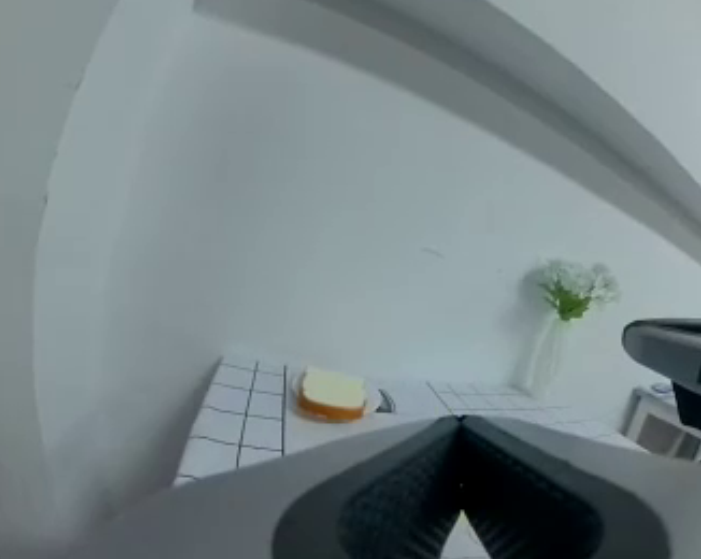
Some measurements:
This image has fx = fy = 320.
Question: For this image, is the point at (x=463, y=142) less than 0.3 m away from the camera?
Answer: No

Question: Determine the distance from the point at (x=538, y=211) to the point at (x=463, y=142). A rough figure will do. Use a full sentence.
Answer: The distance from the point at (x=538, y=211) to the point at (x=463, y=142) is 0.25 m.

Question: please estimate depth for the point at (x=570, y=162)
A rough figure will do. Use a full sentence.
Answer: The image puts the point at (x=570, y=162) at a depth of 0.64 m.

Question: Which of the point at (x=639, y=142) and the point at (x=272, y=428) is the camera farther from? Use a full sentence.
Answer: Given the point at (x=639, y=142) and the point at (x=272, y=428), the farther one from the lens is the point at (x=639, y=142).

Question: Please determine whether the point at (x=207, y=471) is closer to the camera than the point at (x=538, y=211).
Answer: Yes

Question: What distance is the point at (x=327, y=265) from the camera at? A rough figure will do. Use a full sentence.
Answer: The depth of the point at (x=327, y=265) is 0.61 m.

